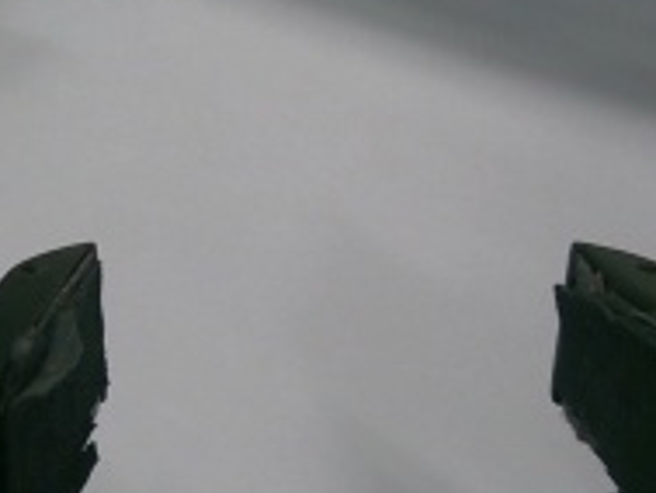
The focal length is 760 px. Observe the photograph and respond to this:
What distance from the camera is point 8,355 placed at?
7.1 cm

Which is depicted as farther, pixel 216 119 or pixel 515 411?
pixel 216 119

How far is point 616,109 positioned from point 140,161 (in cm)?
15.1

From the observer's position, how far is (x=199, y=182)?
0.808 feet

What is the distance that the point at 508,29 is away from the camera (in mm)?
243

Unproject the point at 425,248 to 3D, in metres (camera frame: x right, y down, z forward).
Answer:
(0.026, 0.001, 0.210)

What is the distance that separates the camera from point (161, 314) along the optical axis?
22.2 cm

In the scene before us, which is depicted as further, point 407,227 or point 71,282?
point 407,227

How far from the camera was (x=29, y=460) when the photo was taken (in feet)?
0.23

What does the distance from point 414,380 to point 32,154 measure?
0.566 feet

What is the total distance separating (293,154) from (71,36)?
131mm

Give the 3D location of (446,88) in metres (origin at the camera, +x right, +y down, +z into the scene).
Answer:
(0.036, -0.049, 0.238)

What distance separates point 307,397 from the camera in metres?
0.20

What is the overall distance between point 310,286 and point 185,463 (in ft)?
0.19

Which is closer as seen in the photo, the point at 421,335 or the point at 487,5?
the point at 421,335

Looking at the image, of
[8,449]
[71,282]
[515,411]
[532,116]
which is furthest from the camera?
[532,116]

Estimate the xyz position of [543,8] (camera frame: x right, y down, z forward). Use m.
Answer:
(0.067, -0.075, 0.243)

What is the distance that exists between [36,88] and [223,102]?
9.0cm

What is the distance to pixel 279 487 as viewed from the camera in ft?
0.61

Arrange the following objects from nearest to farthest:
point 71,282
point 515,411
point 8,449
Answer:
point 8,449 → point 71,282 → point 515,411

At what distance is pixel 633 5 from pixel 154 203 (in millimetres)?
160

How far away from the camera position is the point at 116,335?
22.2cm

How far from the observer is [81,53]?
0.30m
